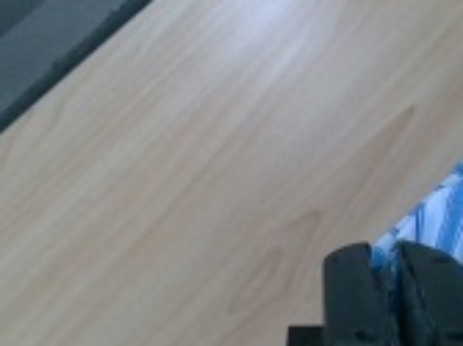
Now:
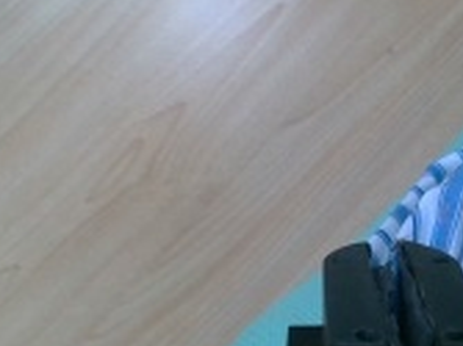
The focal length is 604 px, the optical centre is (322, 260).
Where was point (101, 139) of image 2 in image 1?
[239, 246]
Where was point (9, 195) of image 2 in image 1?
[153, 300]
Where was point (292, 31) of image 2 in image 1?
[426, 138]
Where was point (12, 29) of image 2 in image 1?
[145, 121]
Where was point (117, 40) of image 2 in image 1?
[249, 138]
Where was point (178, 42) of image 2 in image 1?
[311, 144]
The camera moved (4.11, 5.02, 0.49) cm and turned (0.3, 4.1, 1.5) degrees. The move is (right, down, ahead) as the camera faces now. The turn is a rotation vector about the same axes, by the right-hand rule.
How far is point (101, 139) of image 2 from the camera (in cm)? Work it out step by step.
In image 1: (239, 246)
Lens distortion: small
Corrected for the turn = (239, 246) rotated by (-0.3, -4.1, -1.5) degrees = (194, 252)
Parallax in y = 252 - 139 = 113 px
Pixels from centre = 252 - 260 = -8 px
Depth = (focal length × move down - pixels from centre × move ahead) / parallax = (604 × 5.02 - (-8) × 0.49) / 113 = (3032.08 - (-3.92)) / 113 = 3036 / 113 = 26.9 cm
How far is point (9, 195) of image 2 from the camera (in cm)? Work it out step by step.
In image 1: (153, 300)
Lens distortion: small
Corrected for the turn = (153, 300) rotated by (-0.3, -4.1, -1.5) degrees = (106, 309)
Parallax in y = 309 - 195 = 114 px
Pixels from centre = 309 - 260 = 49 px
Depth = (focal length × move down - pixels from centre × move ahead) / parallax = (604 × 5.02 - 49 × 0.49) / 114 = (3032.08 - 24.01) / 114 = 3008.07 / 114 = 26.4 cm
